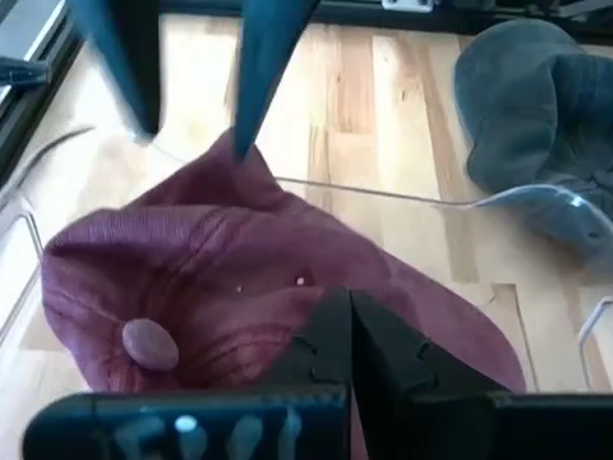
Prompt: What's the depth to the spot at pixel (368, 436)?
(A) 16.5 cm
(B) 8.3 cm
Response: B

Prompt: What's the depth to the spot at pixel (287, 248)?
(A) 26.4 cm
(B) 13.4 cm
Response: B

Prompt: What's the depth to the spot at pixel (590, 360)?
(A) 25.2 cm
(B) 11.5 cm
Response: A

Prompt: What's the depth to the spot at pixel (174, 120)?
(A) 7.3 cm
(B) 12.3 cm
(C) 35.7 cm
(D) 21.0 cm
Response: C

